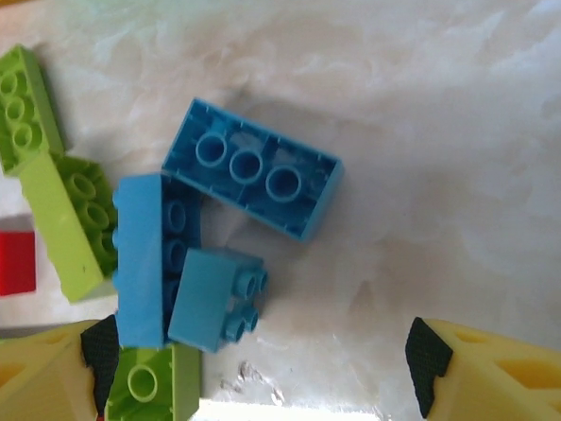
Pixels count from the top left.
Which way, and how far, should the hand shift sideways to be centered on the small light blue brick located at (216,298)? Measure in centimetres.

1.5 centimetres to the left.

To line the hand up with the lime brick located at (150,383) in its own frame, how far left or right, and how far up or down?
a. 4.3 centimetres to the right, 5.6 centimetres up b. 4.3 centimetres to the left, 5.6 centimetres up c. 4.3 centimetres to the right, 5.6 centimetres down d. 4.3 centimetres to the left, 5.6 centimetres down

d

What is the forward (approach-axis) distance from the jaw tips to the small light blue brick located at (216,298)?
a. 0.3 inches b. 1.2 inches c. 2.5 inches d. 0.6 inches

b

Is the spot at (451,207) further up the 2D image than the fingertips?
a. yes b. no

a

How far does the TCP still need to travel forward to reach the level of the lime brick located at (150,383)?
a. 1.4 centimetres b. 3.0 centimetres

b

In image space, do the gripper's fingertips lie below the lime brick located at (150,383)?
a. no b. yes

a

